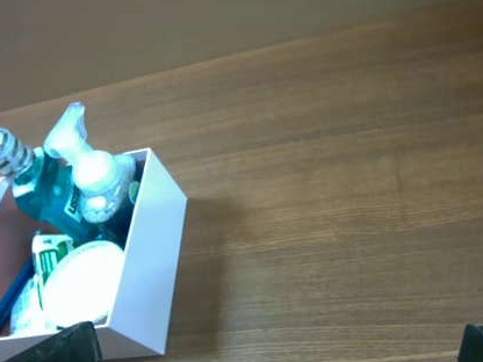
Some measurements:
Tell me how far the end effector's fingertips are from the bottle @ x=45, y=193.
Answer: 33.7 centimeters
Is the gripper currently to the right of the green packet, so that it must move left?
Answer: yes
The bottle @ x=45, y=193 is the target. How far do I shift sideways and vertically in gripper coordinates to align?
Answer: 22.5 centimeters to the left, 6.3 centimeters down
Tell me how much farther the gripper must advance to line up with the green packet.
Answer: 27.7 centimeters
